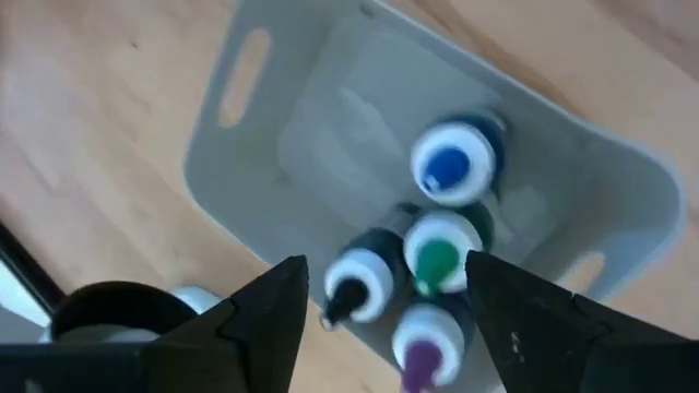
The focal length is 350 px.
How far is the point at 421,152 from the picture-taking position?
12.8 centimetres

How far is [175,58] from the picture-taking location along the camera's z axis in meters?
0.287

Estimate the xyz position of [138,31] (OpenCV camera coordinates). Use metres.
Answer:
(-0.181, -0.143, 0.296)

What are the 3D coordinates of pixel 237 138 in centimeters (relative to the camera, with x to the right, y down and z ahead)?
(-7.4, -4.0, 22.8)

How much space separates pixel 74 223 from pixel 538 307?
48.5 cm

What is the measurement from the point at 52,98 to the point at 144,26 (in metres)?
0.161

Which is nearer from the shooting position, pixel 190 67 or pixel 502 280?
pixel 502 280

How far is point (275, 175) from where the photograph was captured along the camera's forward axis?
25.3 cm

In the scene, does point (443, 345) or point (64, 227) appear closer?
point (443, 345)

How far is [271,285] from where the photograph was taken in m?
0.082

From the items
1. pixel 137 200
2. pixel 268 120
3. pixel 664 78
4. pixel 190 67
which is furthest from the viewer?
pixel 137 200

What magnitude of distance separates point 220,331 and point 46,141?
46.1cm

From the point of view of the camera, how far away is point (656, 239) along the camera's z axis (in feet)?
0.389

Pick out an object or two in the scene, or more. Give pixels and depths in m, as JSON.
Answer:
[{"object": "bin", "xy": [274, 131], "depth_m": 0.257}]

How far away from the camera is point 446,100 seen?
210 millimetres

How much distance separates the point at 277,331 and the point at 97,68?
367 mm

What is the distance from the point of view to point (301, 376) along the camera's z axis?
1.020 ft

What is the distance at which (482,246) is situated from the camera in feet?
0.448
